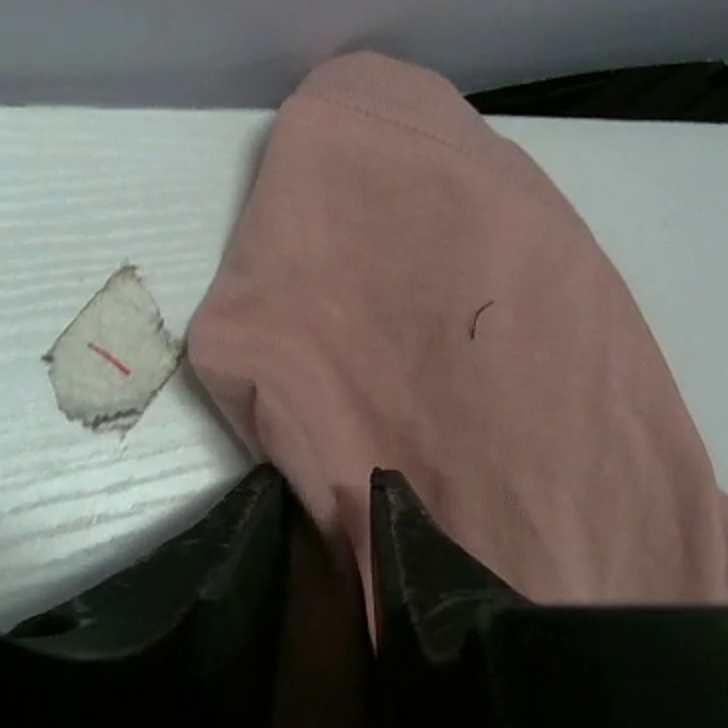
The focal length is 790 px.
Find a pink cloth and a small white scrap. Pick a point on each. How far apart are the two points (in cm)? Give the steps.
Pink cloth: at (415, 311), depth ≈ 17.4 cm
Small white scrap: at (117, 351), depth ≈ 14.6 cm
Gap in the image plane ≈ 5.9 cm
Depth gap = 17.4 - 14.6 = 2.8 cm
Total distance = √(gap in the image plane² + depth gap²) = √(5.9² + 2.8²) = 6.5 cm
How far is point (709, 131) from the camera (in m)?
0.251
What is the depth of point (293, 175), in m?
0.165
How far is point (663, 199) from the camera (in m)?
0.232
